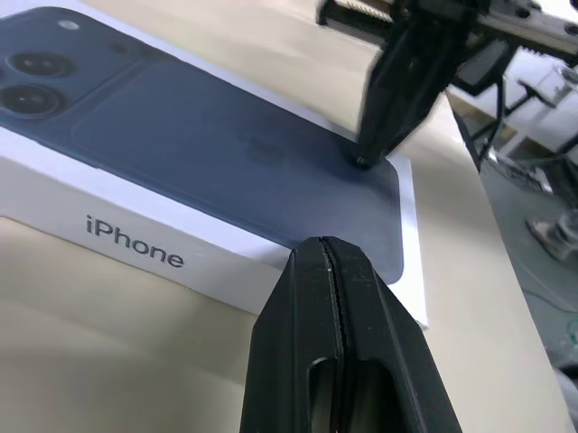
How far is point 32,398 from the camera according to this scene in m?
0.080

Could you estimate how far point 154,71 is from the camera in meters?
0.135

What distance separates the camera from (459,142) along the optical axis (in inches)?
11.36

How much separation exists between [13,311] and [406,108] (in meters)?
0.147

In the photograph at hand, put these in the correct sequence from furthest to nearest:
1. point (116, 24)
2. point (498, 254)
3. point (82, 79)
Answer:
point (498, 254)
point (116, 24)
point (82, 79)

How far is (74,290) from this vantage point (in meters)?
0.097

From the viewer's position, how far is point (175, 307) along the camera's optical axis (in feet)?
0.345

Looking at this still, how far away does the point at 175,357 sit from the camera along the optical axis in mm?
97

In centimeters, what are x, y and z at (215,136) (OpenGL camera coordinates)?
(-2.6, 2.8, -12.3)

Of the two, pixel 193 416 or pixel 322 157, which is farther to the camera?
pixel 322 157

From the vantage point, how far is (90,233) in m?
0.099

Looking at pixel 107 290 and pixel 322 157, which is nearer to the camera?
pixel 107 290

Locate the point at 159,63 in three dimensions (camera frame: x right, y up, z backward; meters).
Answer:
(-0.052, 0.062, -0.139)

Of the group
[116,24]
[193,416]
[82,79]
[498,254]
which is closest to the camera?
[193,416]

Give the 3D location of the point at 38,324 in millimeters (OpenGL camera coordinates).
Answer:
(-65, -27, -89)

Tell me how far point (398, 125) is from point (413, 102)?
0.45 inches

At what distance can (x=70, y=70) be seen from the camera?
11.5 cm

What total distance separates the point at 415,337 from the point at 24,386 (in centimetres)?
8.8

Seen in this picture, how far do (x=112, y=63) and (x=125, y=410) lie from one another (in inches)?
4.48

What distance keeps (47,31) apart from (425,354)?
0.155 meters

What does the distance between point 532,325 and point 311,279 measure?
0.158 m

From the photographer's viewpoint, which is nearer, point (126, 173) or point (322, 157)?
point (126, 173)

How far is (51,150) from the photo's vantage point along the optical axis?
0.305 ft
